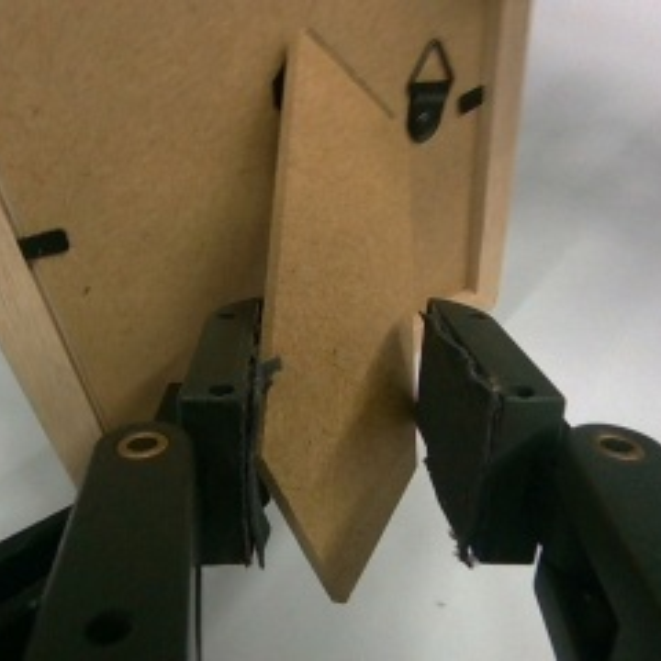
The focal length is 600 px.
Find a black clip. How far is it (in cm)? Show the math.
Position in the image: (428, 92)
Edge pixels: (413, 138), (442, 46)
Size in pixels = √((442 - 413)² + (138 - 46)²) = 96 px
Actual size ≈ 2.1 cm
Depth = focal length · actual size / size in pixels = 600 · 2.1 / 96 = 13.1 cm
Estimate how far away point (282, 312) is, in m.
0.084
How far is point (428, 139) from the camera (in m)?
0.146
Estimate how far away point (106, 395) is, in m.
0.117
